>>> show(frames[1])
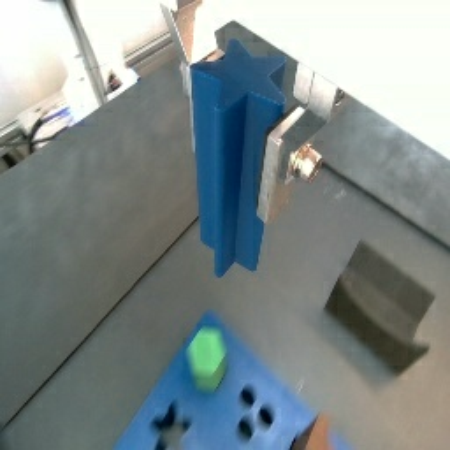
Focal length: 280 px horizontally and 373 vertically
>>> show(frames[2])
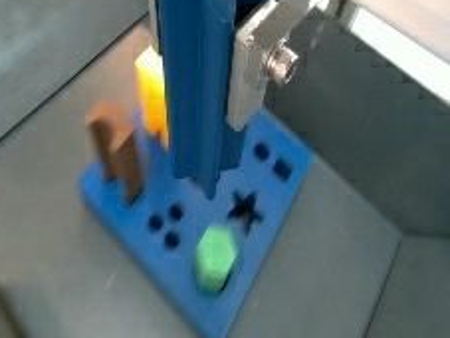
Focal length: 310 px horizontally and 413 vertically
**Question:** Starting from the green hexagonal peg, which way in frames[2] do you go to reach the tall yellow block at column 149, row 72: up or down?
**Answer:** up

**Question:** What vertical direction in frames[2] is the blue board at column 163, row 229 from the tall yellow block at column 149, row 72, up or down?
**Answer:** down

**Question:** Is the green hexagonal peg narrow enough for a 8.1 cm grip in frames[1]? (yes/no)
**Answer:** yes

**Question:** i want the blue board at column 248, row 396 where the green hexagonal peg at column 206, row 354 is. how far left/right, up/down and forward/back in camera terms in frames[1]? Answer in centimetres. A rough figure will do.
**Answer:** left: 5 cm / up: 6 cm / back: 4 cm

